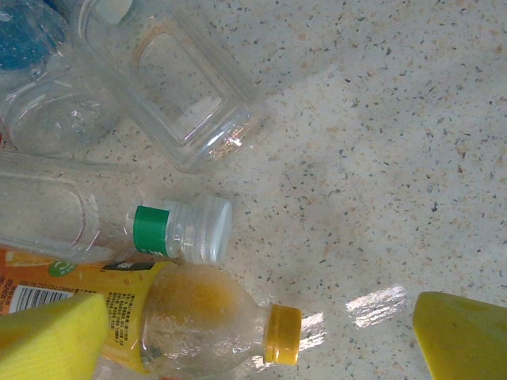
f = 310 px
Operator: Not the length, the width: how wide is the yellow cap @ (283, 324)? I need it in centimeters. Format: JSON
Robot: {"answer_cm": 1.8}
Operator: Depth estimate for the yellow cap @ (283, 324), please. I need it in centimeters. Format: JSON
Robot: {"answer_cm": 16.6}
